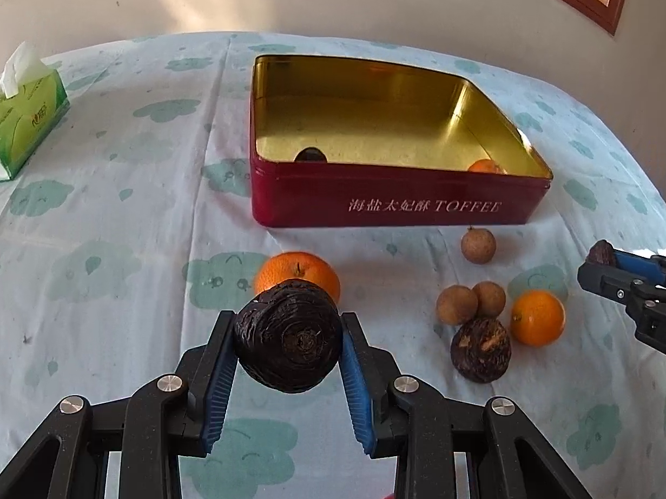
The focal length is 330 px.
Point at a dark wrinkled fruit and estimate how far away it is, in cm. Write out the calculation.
Position in the image: (289, 330)
Edge pixels: (240, 363), (338, 314)
Size in the image = √((338 − 240)² + (363 − 314)²) = 110 px
Actual size ≈ 3.6 cm
Depth = focal length × actual size / size in the image = 330 × 3.6 / 110 = 10.8 cm
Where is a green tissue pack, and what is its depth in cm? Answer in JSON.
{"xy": [24, 102], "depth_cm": 23.6}
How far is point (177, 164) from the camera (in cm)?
25.0
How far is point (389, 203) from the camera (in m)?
0.201
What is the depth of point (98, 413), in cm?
6.7
